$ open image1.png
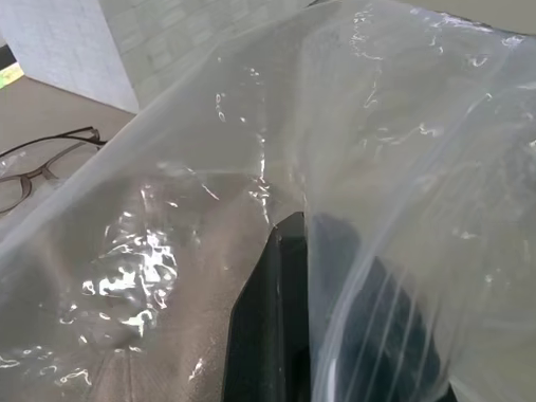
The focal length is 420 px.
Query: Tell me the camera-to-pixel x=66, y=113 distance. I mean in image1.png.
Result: ~12.7 inches
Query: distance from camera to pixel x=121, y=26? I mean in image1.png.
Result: ~10.8 inches
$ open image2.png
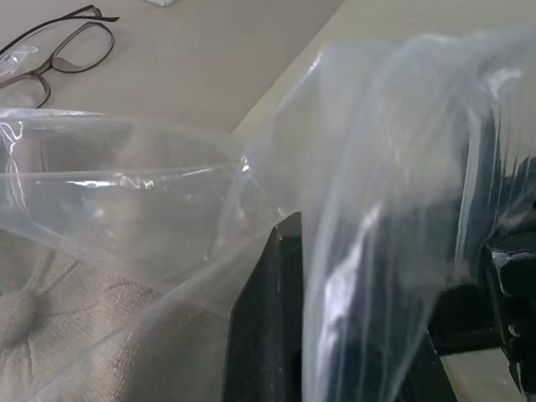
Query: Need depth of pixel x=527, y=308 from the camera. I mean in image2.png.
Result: ~3.0 inches
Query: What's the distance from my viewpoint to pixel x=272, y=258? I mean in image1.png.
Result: ~3.0 inches
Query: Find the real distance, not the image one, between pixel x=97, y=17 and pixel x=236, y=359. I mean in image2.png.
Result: ~14.3 inches
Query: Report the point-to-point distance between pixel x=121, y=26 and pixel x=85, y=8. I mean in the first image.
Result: ~1.1 inches
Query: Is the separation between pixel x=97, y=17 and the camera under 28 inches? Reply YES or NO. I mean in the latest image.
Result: YES
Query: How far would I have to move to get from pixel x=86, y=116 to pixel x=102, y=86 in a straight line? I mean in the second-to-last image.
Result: ~1.0 inches
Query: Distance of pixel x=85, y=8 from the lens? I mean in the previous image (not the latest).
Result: ~10.9 inches
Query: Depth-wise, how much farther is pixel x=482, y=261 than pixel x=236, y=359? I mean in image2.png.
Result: ~0.9 inches
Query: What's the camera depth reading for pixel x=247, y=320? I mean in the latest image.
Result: ~2.7 inches
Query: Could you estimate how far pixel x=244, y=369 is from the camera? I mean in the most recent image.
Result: ~2.5 inches
